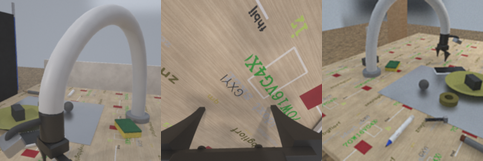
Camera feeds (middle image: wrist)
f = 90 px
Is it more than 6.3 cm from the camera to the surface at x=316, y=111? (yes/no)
Yes.
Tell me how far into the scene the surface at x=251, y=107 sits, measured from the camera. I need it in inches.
4.8
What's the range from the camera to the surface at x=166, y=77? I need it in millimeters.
106
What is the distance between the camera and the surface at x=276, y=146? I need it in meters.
0.158
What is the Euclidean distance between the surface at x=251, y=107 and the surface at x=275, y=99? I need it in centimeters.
3.3
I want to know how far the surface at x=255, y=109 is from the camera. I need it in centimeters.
12.3
